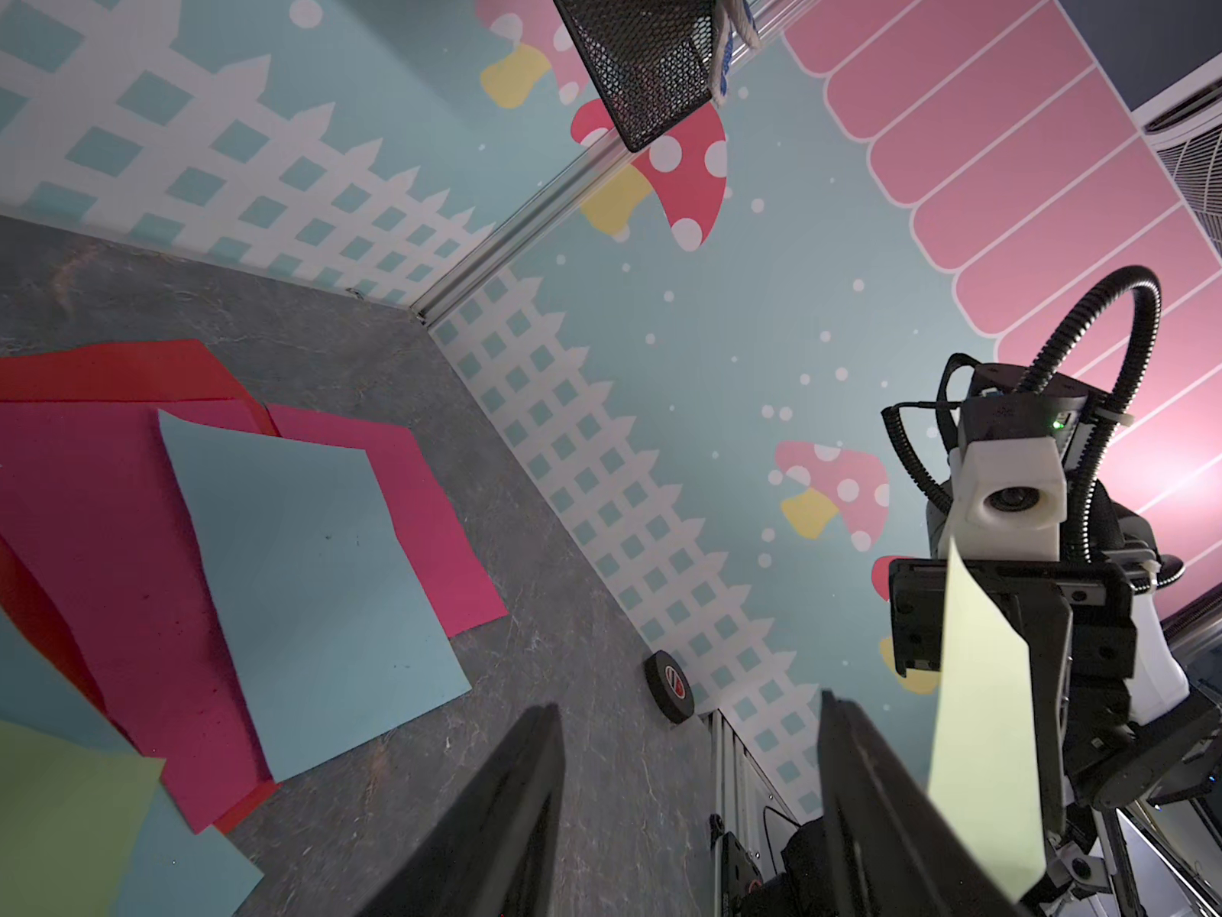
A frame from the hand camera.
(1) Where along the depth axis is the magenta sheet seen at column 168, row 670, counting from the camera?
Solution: 0.238m.
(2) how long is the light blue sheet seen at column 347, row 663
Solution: 0.208m.
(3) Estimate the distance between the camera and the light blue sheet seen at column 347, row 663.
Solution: 0.316m.
